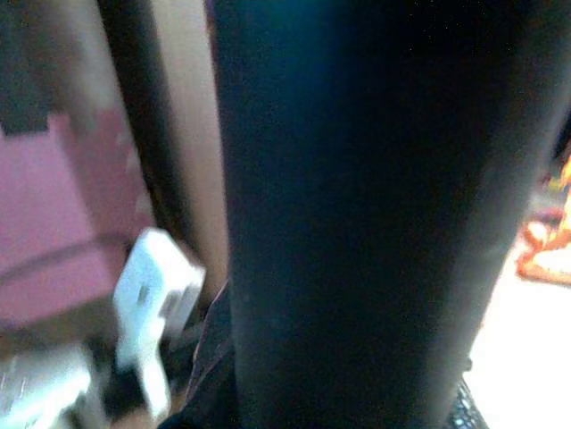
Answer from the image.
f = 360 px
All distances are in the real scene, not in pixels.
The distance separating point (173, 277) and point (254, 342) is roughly 13.4cm.
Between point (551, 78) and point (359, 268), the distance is 3.6cm.
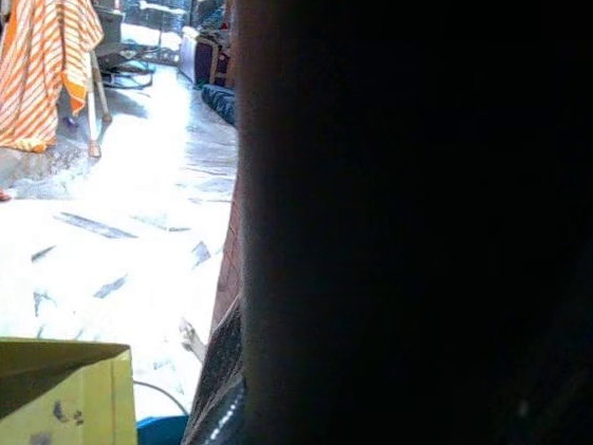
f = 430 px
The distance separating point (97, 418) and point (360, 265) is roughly 65.9cm.
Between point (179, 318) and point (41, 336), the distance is 34.7cm.
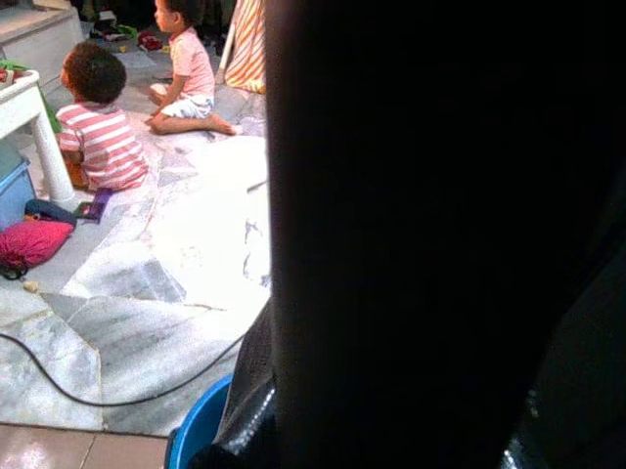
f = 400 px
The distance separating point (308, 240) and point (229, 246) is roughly 116.2cm.
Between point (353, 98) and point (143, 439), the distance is 91.2cm.
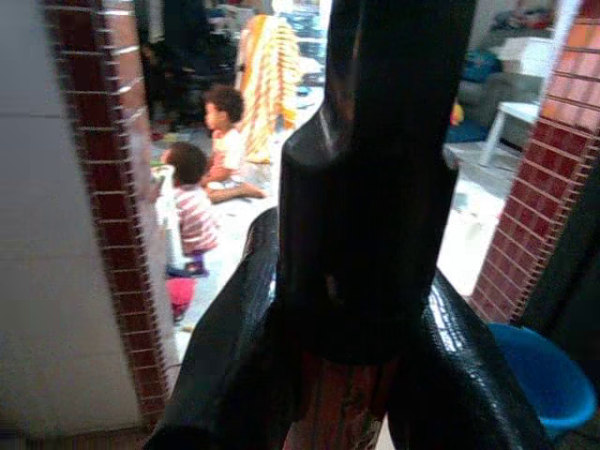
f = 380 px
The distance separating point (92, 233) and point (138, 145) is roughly 16.3cm.
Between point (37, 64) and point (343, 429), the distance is 58.7cm.
